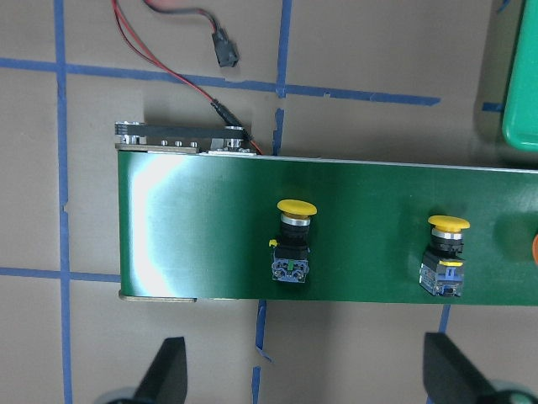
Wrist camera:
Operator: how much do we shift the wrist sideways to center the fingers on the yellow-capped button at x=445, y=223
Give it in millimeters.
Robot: Right by 158 millimeters
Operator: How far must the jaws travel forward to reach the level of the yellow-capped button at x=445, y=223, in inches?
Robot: ~9 inches
